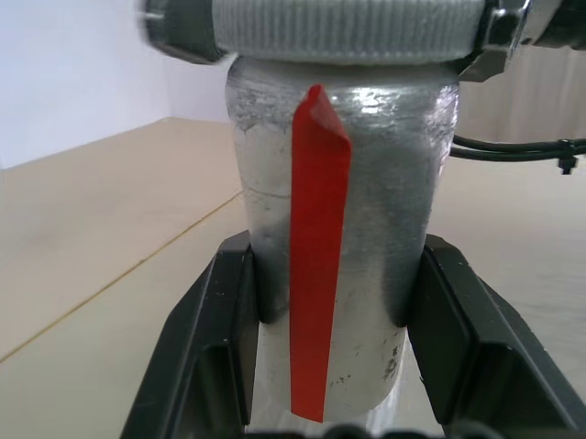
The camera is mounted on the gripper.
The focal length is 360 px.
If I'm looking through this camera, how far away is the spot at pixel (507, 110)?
838 millimetres
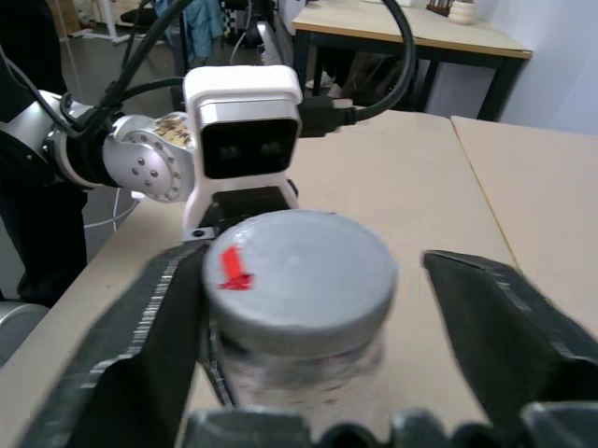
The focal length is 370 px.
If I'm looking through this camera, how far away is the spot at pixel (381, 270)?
88 millimetres
